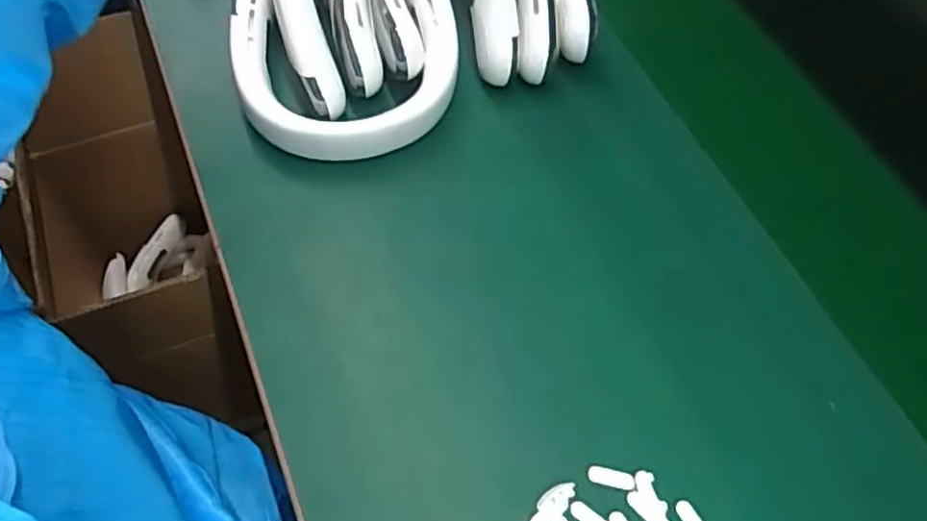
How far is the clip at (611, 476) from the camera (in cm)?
43.1
